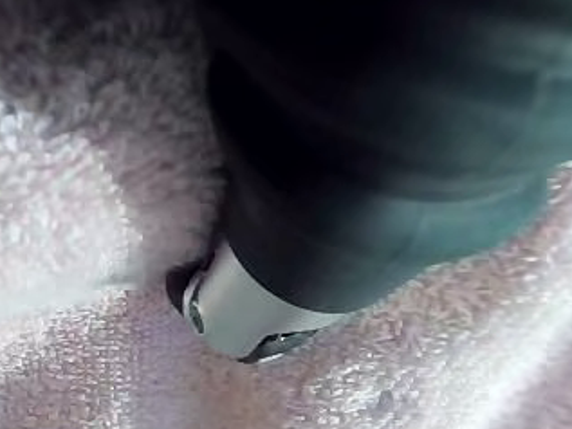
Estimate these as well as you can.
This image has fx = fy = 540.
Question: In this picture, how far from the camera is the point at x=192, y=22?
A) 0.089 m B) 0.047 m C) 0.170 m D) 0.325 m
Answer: A)

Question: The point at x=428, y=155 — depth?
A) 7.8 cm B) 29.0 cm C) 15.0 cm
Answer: A)

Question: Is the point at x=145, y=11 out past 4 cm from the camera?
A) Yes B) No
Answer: A)

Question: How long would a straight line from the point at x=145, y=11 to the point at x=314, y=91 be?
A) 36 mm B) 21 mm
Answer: A)

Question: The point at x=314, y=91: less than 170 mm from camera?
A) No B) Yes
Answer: B)

